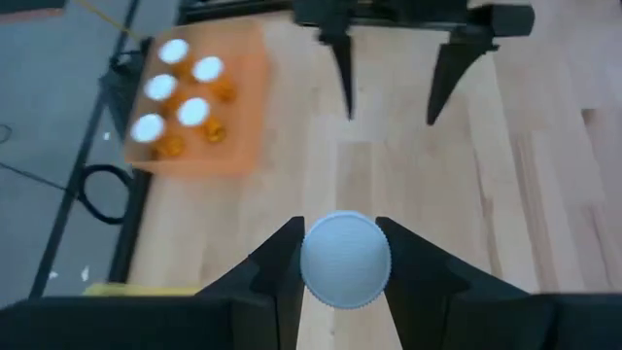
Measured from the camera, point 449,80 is 0.262m away.
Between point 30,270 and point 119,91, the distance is 1.080m.
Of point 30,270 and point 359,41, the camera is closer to point 359,41.
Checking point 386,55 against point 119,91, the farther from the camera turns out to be point 119,91.
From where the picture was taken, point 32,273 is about 1.430m away.
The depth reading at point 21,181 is 1.640m.
